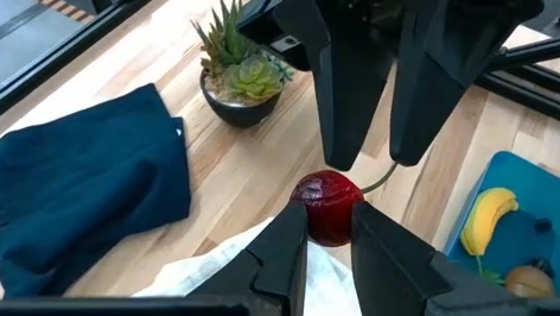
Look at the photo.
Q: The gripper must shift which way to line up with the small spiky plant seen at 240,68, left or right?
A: Left
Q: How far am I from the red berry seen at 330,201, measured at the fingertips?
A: 7 millimetres
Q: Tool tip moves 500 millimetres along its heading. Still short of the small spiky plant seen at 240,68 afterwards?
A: Nope
